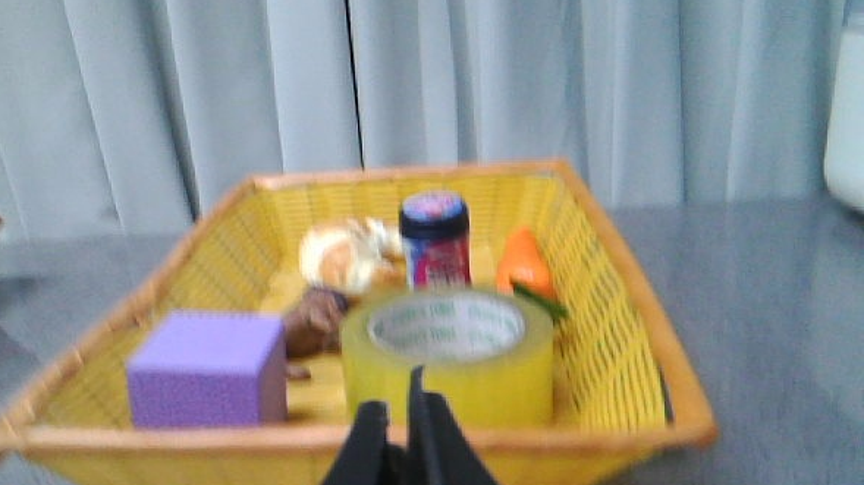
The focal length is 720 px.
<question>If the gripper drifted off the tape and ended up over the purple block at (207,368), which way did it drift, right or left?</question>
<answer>left</answer>
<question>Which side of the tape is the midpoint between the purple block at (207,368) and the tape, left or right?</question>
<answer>left</answer>
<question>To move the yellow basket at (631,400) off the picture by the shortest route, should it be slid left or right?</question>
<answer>right</answer>
